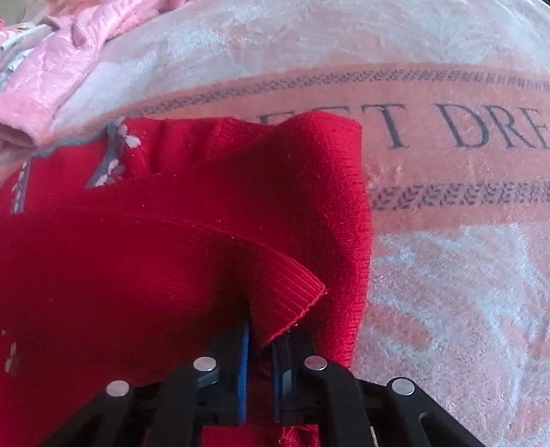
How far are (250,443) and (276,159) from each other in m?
0.128

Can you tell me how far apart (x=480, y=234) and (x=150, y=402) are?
15.6 cm

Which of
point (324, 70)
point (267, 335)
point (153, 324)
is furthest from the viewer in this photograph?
point (324, 70)

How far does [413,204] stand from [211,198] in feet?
0.335

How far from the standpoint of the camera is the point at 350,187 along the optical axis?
112mm

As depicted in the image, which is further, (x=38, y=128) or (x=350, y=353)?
(x=38, y=128)

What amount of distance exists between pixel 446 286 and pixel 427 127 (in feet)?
0.325

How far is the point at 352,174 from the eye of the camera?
0.114m

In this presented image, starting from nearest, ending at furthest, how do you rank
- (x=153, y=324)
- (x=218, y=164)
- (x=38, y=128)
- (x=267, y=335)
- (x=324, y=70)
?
(x=267, y=335)
(x=153, y=324)
(x=218, y=164)
(x=324, y=70)
(x=38, y=128)

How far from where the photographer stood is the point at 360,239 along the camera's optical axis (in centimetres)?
11.0

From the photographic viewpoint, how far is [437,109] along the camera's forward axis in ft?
0.517

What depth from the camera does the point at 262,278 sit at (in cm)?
10.3

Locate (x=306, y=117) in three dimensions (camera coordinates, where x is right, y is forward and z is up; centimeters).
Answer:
(1.4, 11.8, 4.6)

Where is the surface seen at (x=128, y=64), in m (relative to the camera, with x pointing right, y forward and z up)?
(-0.180, 0.283, 0.203)

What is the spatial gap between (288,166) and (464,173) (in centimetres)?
10.2

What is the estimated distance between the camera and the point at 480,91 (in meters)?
0.158

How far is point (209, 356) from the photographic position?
77 mm

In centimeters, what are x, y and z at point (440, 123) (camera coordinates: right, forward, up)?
(10.7, 15.2, 6.5)

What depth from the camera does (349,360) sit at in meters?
0.102

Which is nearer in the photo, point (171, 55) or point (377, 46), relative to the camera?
point (377, 46)

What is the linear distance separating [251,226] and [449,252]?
0.314 feet

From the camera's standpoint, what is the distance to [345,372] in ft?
0.229

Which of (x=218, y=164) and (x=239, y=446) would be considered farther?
(x=218, y=164)
